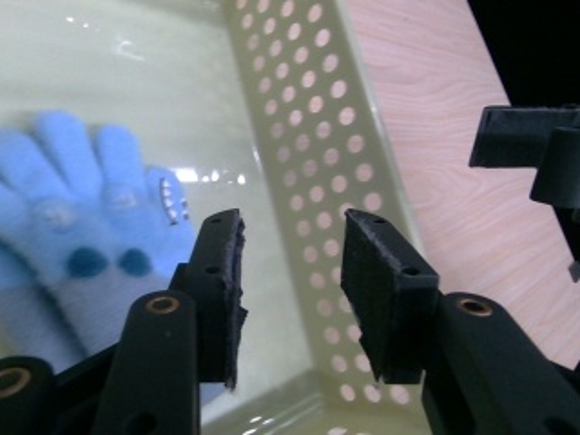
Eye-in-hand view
Quick one: depth of the glove seen at (57, 225)?
Answer: 5.3 in.
Quick one: depth of pixel (84, 153)?
Answer: 6.3 in.
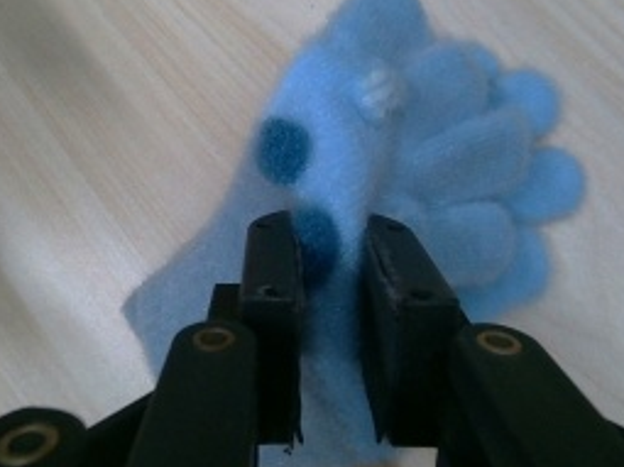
Quick one: depth of pixel (576, 321)?
Answer: 6.1 in.
Quick one: depth of pixel (424, 11)?
Answer: 6.6 in.
